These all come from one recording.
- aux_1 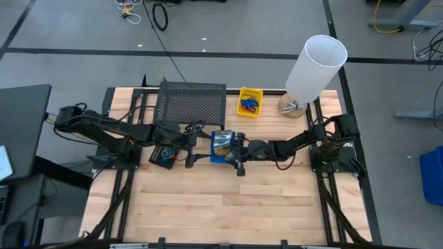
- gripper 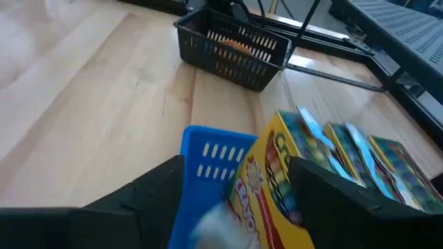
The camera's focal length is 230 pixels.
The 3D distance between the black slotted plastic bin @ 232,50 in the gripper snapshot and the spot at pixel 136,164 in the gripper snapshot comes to 182 millimeters.
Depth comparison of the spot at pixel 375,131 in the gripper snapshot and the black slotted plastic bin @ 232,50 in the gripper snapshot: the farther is the spot at pixel 375,131 in the gripper snapshot.
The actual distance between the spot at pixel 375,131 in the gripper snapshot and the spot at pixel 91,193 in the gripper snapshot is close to 375 millimeters.
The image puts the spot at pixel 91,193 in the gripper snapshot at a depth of 171 millimeters.
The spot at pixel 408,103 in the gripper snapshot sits 407 millimeters from the camera.
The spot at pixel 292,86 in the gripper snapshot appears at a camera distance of 364 millimeters.
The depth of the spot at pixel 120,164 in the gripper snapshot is 194 millimeters.
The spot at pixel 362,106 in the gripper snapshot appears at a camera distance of 376 millimeters.
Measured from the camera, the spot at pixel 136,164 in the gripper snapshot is 197 millimeters away.
